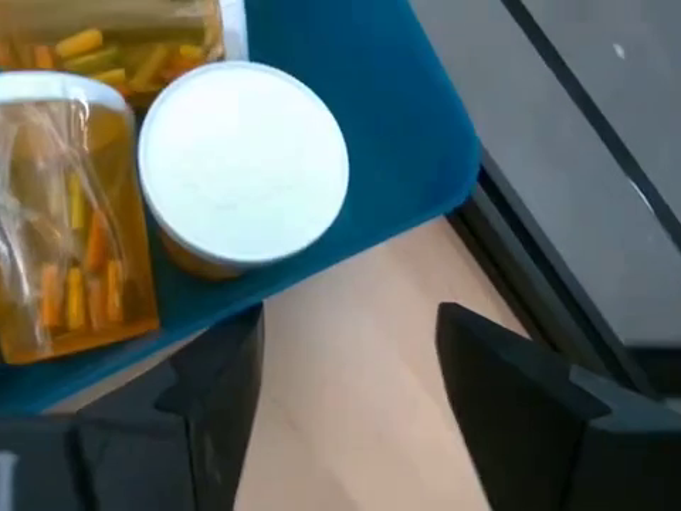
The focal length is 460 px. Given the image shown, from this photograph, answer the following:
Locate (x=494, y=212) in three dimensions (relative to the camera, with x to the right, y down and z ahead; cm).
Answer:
(6.5, -1.8, 20.0)

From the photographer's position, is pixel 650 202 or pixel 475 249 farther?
pixel 650 202

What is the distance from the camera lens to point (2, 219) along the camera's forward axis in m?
0.10

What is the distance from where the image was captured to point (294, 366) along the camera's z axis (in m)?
0.16

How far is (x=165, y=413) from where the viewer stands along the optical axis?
59 mm

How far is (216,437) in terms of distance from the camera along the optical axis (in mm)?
70

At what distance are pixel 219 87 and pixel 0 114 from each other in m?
0.05

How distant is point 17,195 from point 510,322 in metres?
0.18

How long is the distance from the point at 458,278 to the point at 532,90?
111.2 cm

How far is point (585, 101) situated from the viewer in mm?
1265

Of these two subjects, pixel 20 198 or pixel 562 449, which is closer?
pixel 562 449

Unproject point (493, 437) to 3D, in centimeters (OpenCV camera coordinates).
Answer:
(2.7, 3.3, 8.5)

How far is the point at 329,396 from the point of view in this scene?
0.17 metres

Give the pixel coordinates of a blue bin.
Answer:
(399, 142)

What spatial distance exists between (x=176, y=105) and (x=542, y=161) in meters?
1.13

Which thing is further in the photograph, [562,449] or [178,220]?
[178,220]

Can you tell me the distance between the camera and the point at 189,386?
0.07 metres

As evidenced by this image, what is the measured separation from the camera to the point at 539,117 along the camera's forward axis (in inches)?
44.34
